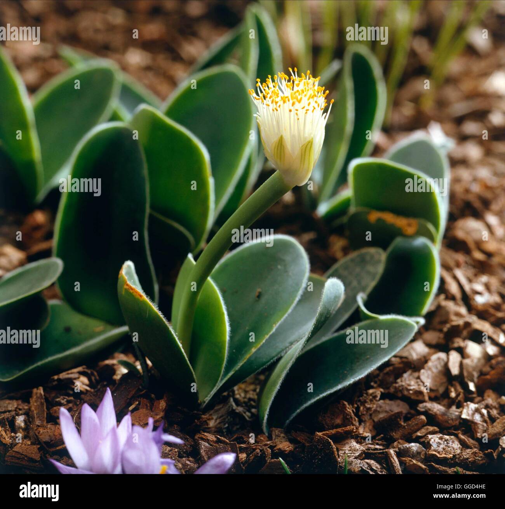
camera to the thick green leaf at (104, 223) distance pls
[millimetres] Format: JSON

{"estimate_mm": 509}

What's the z-distance of the leaf with white margin at (259, 293) from the camera? [millimetres] Format: JSON

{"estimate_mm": 488}

Is the purple petal at (73, 441) in excess of 1000 mm from the lens? Format: JSON

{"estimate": false}

Find the depth of pixel (261, 333). [millimetres] Format: JSON

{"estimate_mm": 469}

Tell me how far into the scene pixel (186, 421) sits, measured from the camera. [millimetres] Format: JSON

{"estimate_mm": 476}

